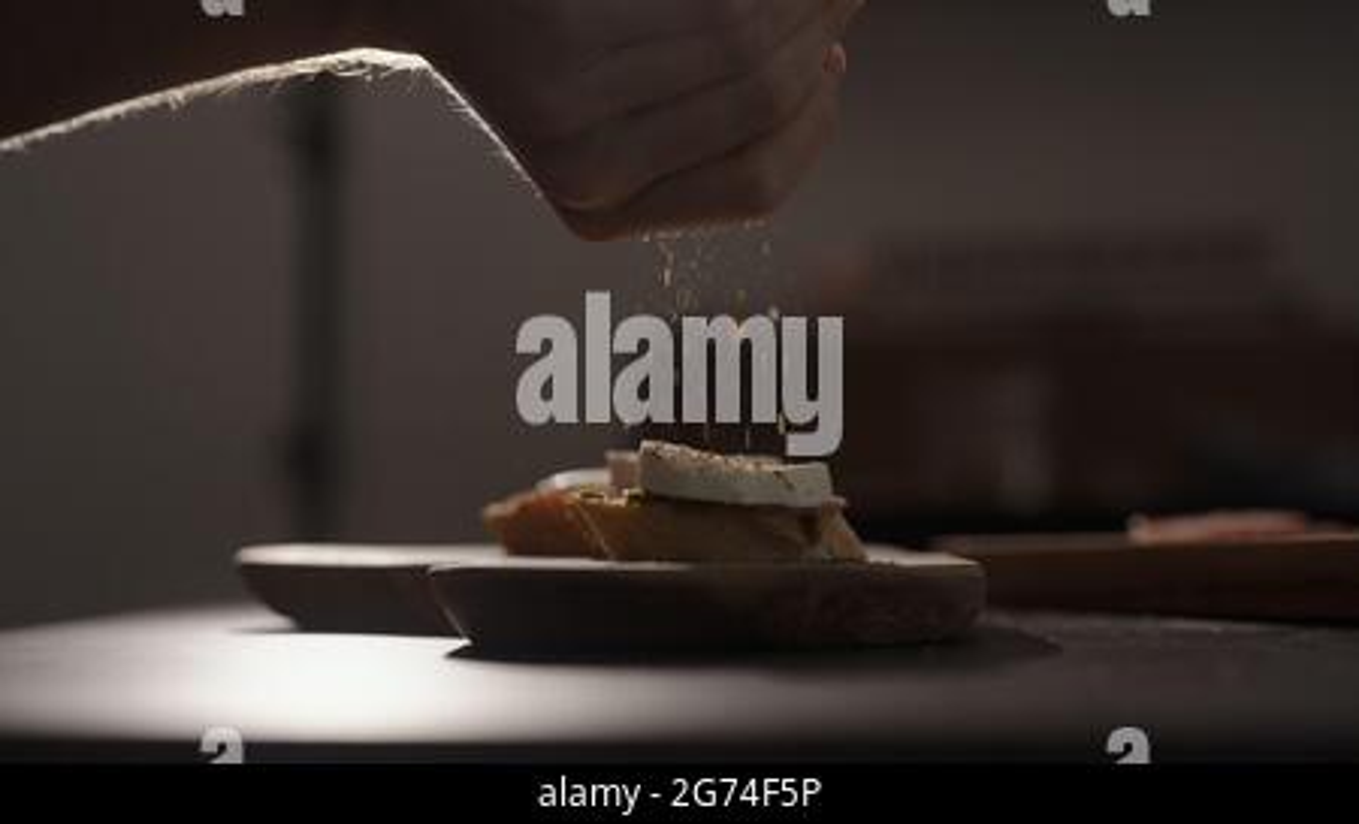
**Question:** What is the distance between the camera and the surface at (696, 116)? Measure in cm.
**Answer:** About 87.1 cm

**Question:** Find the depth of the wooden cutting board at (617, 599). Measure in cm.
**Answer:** About 88.4 cm

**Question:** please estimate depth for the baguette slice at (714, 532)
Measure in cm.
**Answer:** About 93.2 cm

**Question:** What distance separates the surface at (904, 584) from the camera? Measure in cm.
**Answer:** About 90.8 cm

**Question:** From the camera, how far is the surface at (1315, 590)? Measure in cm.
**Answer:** About 101.7 cm

